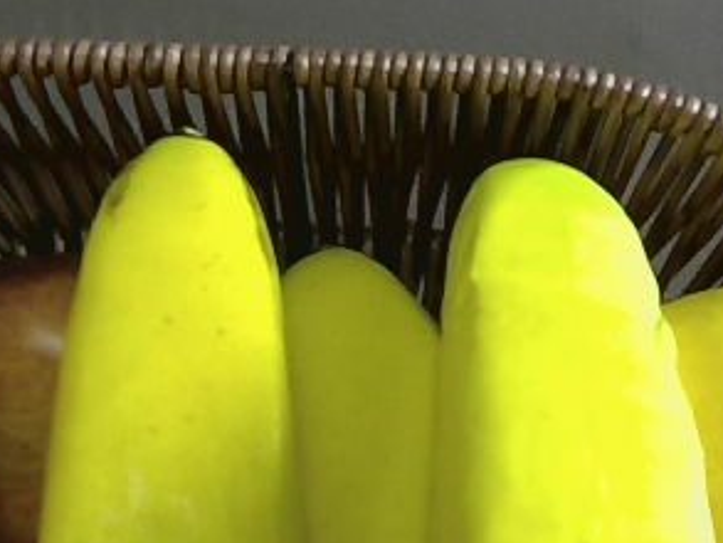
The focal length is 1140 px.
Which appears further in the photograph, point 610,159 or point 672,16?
point 672,16

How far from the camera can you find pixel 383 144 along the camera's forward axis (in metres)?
0.225

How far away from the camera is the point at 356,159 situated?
229 mm

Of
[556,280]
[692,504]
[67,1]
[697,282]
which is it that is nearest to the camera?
[692,504]

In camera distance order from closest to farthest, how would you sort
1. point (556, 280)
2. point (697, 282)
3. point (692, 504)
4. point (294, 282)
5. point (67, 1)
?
1. point (692, 504)
2. point (556, 280)
3. point (294, 282)
4. point (697, 282)
5. point (67, 1)

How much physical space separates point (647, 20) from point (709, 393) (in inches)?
4.04

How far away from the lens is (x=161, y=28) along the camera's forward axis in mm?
261

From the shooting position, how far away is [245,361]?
178 millimetres

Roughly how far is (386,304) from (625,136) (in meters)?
0.057

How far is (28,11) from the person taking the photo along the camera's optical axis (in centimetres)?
26.4

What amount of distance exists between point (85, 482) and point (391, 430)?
0.154 feet

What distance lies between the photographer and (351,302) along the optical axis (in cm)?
20.3

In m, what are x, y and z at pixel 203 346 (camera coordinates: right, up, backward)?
(-0.024, -0.011, -0.178)

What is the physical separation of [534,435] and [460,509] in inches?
0.52

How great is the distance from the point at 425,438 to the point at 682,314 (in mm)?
53

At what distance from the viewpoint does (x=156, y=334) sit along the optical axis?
17.8cm

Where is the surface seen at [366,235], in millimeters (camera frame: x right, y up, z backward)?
(1, 8, -245)

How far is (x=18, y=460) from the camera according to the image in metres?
0.206

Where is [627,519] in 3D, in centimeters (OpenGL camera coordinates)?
(3.3, -3.0, -14.1)

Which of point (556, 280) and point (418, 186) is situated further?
point (418, 186)

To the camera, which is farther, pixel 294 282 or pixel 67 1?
pixel 67 1

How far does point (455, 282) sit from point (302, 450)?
0.119 feet

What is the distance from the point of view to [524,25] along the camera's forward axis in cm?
25.4
